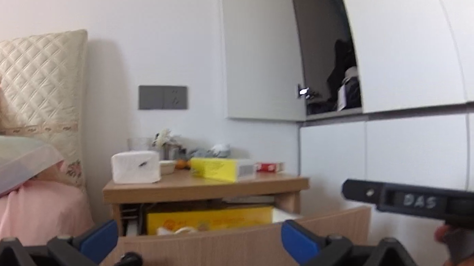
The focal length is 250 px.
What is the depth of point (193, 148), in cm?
90.5
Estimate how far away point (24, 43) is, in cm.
61.4
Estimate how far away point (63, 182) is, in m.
0.663
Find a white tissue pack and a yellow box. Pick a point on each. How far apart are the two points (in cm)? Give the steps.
White tissue pack: pixel (131, 167), depth ~ 45.7 cm
Yellow box: pixel (231, 170), depth ~ 47.2 cm
Difference in the image plane ~ 18.7 cm
Depth difference = 47.2 - 45.7 = 1.5 cm
Distance = sqrt(difference in the image plane**2 + depth difference**2) = sqrt(18.7**2 + 1.5**2) = 18.8 cm
